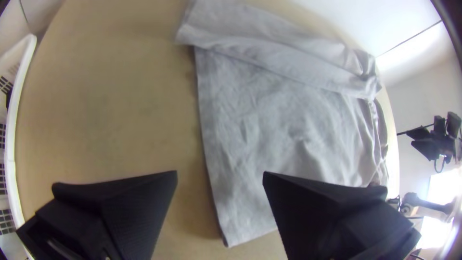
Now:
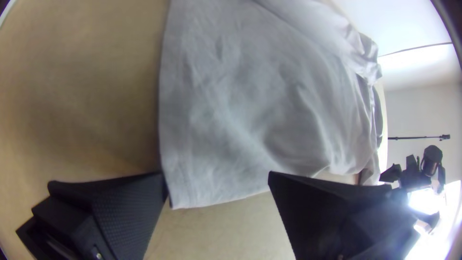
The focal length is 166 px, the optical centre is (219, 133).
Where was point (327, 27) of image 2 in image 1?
[325, 66]
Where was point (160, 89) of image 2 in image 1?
[209, 175]
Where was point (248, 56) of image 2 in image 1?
[265, 130]
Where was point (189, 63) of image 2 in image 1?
[224, 151]
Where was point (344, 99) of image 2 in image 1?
[345, 131]
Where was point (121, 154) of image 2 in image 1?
[189, 221]
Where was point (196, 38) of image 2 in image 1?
[225, 127]
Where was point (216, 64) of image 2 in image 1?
[243, 145]
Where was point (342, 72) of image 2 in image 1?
[342, 106]
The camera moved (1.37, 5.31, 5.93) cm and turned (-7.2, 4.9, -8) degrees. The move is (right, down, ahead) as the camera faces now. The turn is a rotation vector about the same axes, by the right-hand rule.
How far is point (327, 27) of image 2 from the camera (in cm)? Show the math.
Match in image 1: (325, 66)
Lens distortion: too large to triangulate
Depth ~ 20.7 cm
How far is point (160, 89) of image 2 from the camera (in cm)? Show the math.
Match in image 1: (209, 175)
Lens distortion: small
Without the rotation = (209, 175) rotated by (7.2, -4.9, 8) degrees = (191, 151)
Parallax in y = 151 - 89 = 62 px
Pixels from centre = 151 - 133 = 18 px
Depth = (focal length * move down - pixels from centre * move ahead) / parallax = (166 * 5.31 - 18 * 5.93) / 62 = (881.46 - 106.74) / 62 = 774.72 / 62 = 12.5 cm
